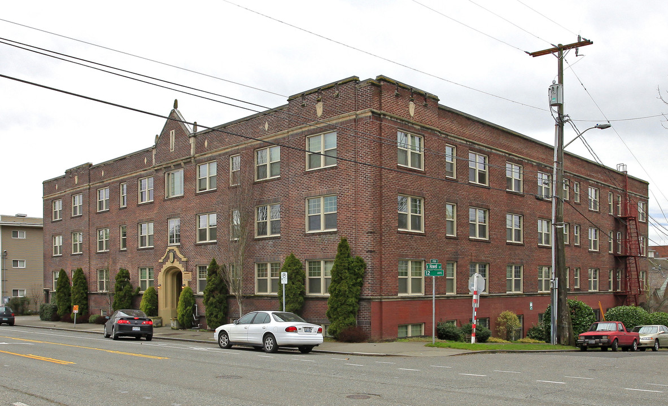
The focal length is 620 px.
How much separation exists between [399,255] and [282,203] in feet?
20.3

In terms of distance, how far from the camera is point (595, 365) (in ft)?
56.3

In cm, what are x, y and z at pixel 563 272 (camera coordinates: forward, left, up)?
(2664, -984, -299)

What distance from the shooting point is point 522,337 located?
33.7 m

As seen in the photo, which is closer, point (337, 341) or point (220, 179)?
point (337, 341)

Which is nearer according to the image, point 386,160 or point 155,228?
point 386,160

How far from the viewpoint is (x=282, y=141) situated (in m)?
29.0

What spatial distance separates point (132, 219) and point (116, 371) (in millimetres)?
26723

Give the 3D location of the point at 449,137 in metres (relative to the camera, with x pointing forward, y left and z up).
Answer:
(29.34, -5.43, 3.10)

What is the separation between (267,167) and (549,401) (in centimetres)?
2106

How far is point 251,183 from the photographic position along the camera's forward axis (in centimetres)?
3009

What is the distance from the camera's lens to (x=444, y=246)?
93.9ft

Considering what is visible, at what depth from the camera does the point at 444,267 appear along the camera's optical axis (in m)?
28.5

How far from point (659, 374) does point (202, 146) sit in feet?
82.2

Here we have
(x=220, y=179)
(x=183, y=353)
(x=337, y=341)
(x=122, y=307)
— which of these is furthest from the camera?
(x=122, y=307)

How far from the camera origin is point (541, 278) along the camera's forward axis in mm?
36469

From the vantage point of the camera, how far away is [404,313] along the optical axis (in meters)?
25.7

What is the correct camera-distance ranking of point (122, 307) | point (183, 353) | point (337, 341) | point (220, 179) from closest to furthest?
point (183, 353) → point (337, 341) → point (220, 179) → point (122, 307)

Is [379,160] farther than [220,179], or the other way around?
[220,179]

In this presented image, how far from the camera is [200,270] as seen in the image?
1324 inches

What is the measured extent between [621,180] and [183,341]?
35.0 m

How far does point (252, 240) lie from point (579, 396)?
20761 millimetres

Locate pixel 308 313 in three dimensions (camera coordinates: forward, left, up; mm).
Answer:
(26922, 1124, -4778)
